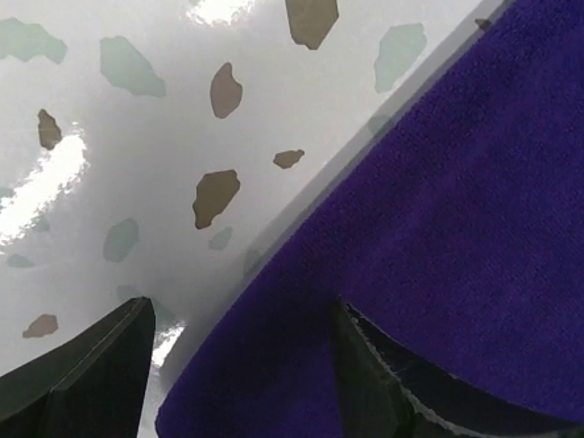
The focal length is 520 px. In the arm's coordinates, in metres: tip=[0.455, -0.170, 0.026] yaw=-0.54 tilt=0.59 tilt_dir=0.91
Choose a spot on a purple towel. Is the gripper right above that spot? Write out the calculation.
Purple towel: pixel (504, 232)
Spot straight below the gripper: (239, 307)
Gap right in the image ≈ 0.081 m
Gap up in the image ≈ 0.020 m
Image right, in the arm's axes = (cos(yaw), sin(yaw)) = (cos(-0.54), sin(-0.54)) = (0.858, -0.514)
Image up, in the arm's axes = (-sin(yaw), cos(yaw)) = (0.514, 0.858)
Move = gap right × image right + gap up × image up = 0.081 × (0.858, -0.514) + 0.020 × (0.514, 0.858) = (0.080, -0.024) m
Target = tip + move = (0.455, -0.170) + (0.080, -0.024) = (0.535, -0.194) m
Length of the move = √(0.080² + (-0.024)²) = 0.084 m
Lined up (within 0.02 m)? 0.084 ≥ 0.02, so no
